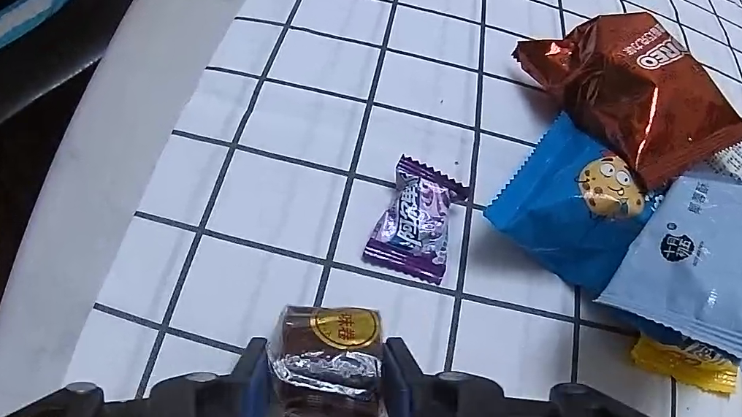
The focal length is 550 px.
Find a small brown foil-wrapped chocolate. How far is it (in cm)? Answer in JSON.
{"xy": [330, 361], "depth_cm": 14.1}
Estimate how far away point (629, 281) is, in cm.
14.9
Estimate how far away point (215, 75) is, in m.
0.233
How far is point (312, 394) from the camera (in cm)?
13.9
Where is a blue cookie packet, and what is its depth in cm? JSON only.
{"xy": [570, 213], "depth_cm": 17.5}
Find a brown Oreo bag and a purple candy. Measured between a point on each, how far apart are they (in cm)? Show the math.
Brown Oreo bag: at (635, 93), depth: about 18.4 cm
Purple candy: at (412, 220), depth: about 19.6 cm
Difference in the image plane: about 10.2 cm
Depth difference = 19.6 - 18.4 = 1.2 cm
Total distance = sqrt(difference in the image plane^2 + depth difference^2) = sqrt(10.2^2 + 1.2^2) = 10.3 cm
